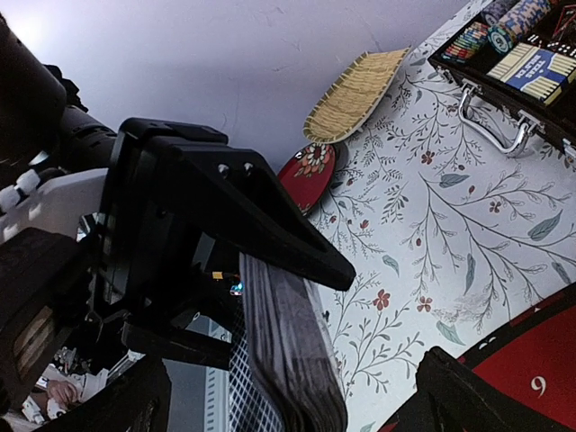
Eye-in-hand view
Point (518, 305) lies at roughly 7 in from the camera.
The distance from point (370, 89) to point (369, 129) is 3 in.
Measured from the camera, point (369, 129) is 17 in away.
